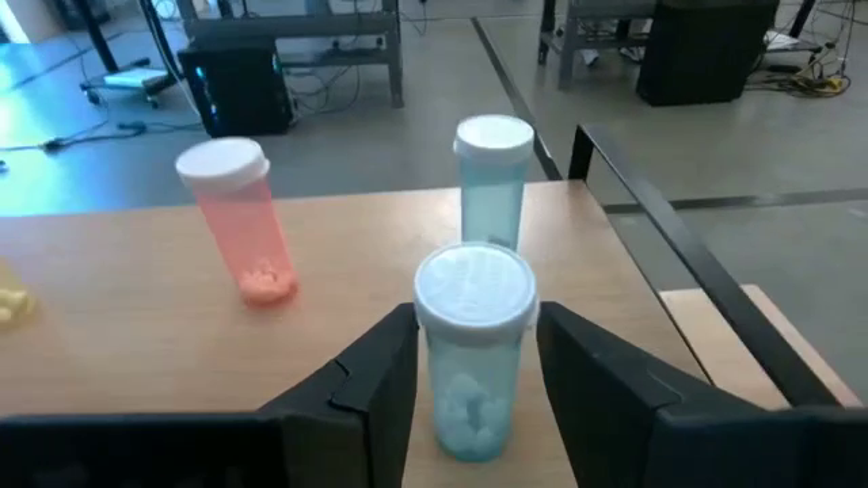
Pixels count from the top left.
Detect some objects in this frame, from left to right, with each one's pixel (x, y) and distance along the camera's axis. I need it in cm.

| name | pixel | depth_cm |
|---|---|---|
| pink pill bottle | [227, 178] | 13.5 |
| black computer case | [238, 87] | 249.8 |
| gray metal cart | [385, 22] | 276.3 |
| black computer case | [697, 52] | 282.2 |

